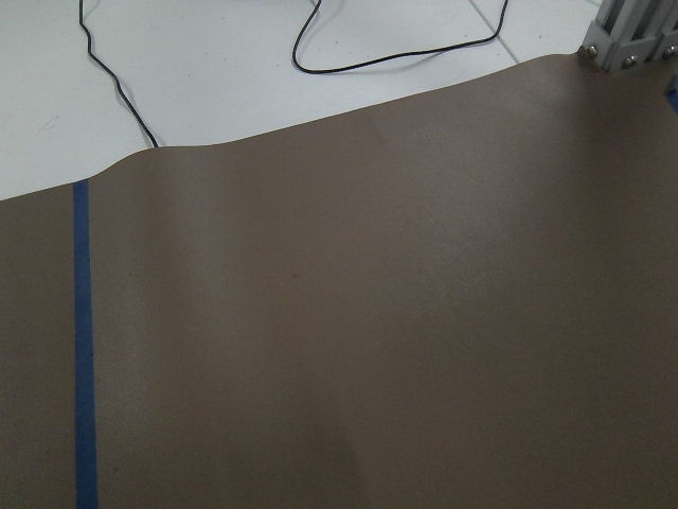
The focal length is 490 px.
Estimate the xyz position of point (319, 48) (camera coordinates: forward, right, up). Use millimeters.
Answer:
(547, -22, 232)

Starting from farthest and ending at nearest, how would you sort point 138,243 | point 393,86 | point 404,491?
point 393,86 > point 138,243 > point 404,491

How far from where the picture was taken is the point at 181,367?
25.5 centimetres

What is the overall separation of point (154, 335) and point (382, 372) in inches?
4.88

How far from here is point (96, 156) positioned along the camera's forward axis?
48.0 centimetres

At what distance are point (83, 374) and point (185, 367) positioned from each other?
0.05 metres

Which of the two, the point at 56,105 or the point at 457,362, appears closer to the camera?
the point at 457,362

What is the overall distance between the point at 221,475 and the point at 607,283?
220mm

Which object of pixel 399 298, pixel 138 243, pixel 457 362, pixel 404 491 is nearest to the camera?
pixel 404 491

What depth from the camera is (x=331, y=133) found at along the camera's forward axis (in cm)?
33.4

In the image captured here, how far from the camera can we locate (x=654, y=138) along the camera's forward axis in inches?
12.42

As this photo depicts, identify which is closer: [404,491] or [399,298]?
[404,491]

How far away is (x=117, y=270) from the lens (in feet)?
0.94

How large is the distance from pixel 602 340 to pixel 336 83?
37.4 centimetres

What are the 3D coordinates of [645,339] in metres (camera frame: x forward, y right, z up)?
(0.249, 0.155, -0.042)

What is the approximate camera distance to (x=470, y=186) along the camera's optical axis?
0.998ft

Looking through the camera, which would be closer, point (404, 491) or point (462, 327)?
point (404, 491)

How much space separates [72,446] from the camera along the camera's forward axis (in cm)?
23.8

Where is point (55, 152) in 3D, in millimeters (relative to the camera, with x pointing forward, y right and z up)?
(486, -281, 104)

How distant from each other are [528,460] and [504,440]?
13 mm

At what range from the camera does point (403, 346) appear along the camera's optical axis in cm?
25.5

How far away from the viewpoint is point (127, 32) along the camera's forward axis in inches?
22.90

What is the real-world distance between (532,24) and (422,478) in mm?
516
